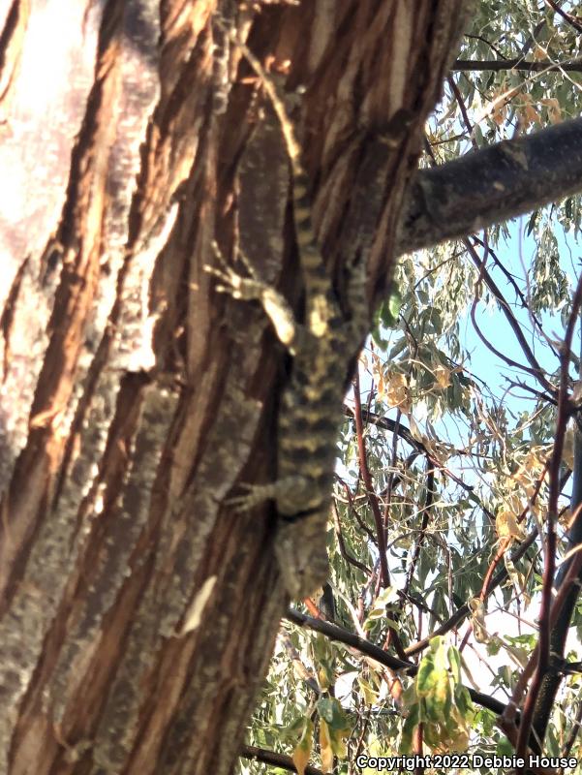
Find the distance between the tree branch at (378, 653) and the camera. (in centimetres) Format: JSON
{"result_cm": 104.8}
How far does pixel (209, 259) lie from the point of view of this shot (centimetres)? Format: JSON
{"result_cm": 56.9}
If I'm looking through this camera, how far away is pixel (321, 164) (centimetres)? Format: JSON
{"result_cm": 59.2}
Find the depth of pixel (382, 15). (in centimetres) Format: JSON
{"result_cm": 58.2}
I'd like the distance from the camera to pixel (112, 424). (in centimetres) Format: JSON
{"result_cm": 55.7}
